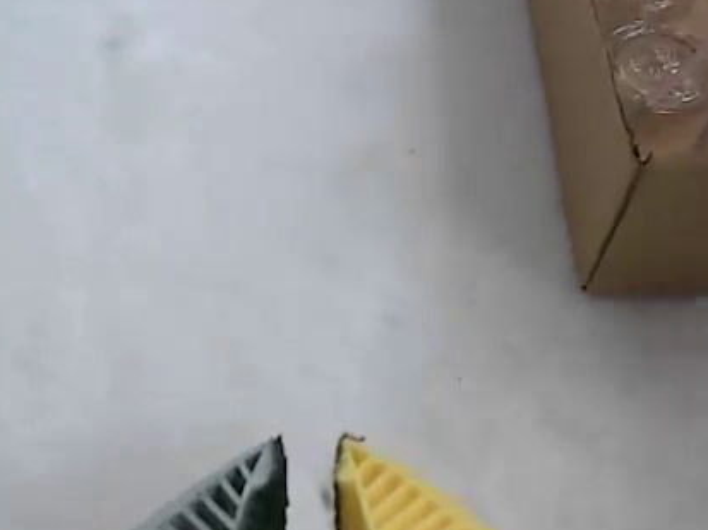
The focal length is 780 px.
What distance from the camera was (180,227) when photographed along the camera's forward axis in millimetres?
207

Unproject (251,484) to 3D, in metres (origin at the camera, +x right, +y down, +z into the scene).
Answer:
(-0.015, 0.033, 0.114)

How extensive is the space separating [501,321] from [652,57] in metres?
0.09

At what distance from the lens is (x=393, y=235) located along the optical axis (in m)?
0.21

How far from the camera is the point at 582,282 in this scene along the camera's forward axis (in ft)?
0.66

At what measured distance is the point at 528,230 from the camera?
0.695 feet

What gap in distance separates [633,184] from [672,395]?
0.06 metres

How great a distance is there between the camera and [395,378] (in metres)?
0.19

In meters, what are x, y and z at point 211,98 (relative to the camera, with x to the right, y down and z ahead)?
(-0.041, -0.048, 0.225)

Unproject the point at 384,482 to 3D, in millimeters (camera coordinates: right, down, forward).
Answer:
(5, 34, 119)

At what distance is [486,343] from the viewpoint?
0.20 metres

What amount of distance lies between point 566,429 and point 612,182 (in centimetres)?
5.9

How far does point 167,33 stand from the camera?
23.5 centimetres

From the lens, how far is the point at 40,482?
6.92 inches

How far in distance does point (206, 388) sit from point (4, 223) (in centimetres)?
7.2

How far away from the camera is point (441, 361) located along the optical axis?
0.19m

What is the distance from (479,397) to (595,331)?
3.5cm

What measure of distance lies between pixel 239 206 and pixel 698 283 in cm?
11.9
